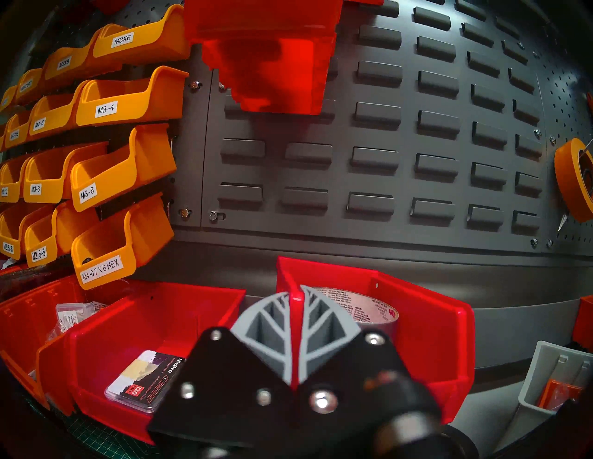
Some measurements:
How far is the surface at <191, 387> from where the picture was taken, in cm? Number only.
5.6
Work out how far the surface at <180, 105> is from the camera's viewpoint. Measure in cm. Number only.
23.1
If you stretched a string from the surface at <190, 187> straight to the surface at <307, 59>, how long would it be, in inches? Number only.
7.5
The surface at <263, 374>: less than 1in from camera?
No.
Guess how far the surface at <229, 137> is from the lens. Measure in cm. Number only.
24.7
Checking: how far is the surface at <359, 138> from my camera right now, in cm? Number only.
24.2
